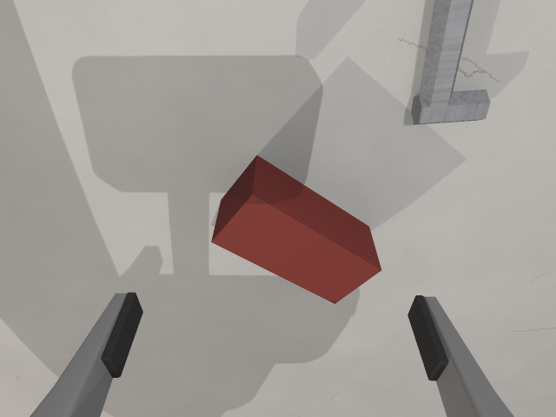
Would the gripper have to move left or right to meet the spot at (465,148)? -> right
What's the sideways correction so the jaws line up with the hex key @ (444,69)? -> 1.8 inches to the right
Based on this wrist cam shot, is the spot at (49,214) left of where the TCP is now? -> yes
What is the fingertip distance to the block @ (294,233)? -> 0.9 inches
